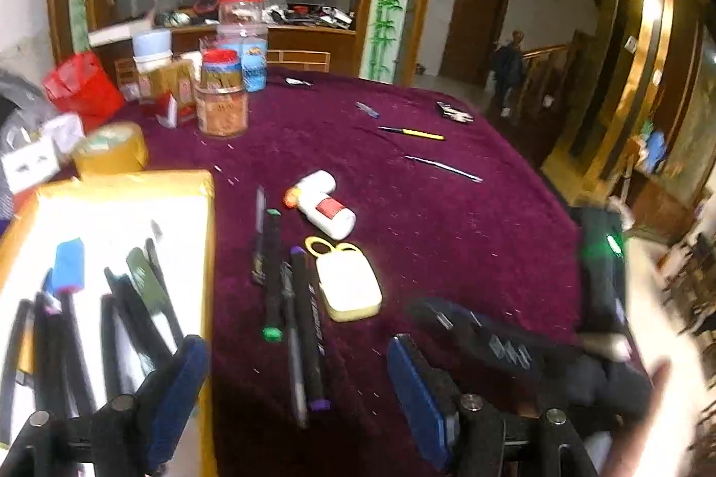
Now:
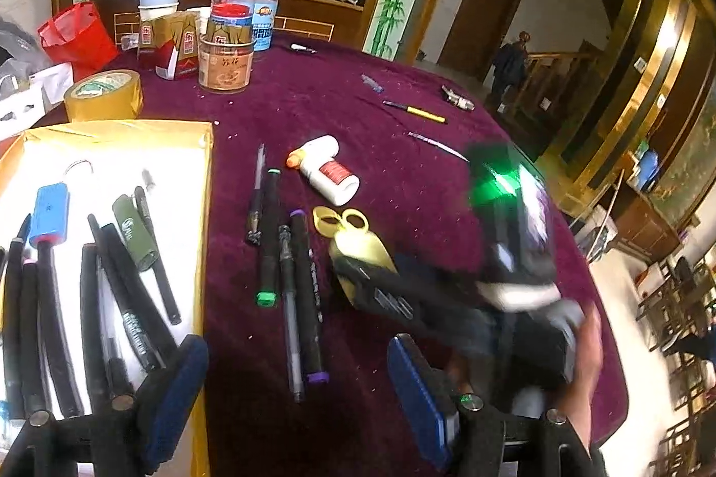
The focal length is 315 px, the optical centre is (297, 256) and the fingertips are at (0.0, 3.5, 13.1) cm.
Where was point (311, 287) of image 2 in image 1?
[312, 321]
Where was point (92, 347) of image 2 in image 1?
[113, 385]
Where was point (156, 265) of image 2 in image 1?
[166, 310]
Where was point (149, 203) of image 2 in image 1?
[158, 253]
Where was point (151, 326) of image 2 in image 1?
[163, 362]
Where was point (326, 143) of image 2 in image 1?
[320, 179]
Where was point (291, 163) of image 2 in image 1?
[289, 202]
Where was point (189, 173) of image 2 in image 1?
[193, 220]
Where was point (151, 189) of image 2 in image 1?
[159, 239]
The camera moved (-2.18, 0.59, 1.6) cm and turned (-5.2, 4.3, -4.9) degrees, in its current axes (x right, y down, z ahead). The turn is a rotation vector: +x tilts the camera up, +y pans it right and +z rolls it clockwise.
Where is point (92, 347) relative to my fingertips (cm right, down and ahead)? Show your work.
Same point in image 1: (113, 385)
Lens distortion: too large to triangulate
Estimated depth ~ 16.4 cm
Right of the camera ~ -13.0 cm
Down from the camera ~ 5.7 cm
From the fingertips = (right, down, depth) - fingertips = (-13.0, 5.7, 16.4) - (0.0, 3.5, 13.1) = (-13.0, 2.2, 3.3) cm
Between the fingers? no
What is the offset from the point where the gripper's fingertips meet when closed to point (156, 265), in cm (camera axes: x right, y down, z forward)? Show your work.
Same point in image 1: (166, 310)
Lens distortion: small
Corrected for the turn = (166, 310) rotated by (5.2, -4.3, 4.9) degrees = (136, 270)
Disparity in x = 136 - 156 = -20 px
Pixels from centre = 136 - 297 = -161 px
Depth = (focal length * move right - pixels from centre * move ahead) / disparity = (315 * (-2.18) - (-161) * 1.6) / (-20) = (-686.7 - (-257.6)) / (-20) = -429.1 / (-20) = 21.5 cm
Right of the camera ~ -10.3 cm
Down from the camera ~ 0.6 cm
From the fingertips = (right, down, depth) - fingertips = (-10.3, 0.6, 21.5) - (0.0, 3.5, 13.1) = (-10.3, -2.9, 8.4) cm
Between the fingers? no
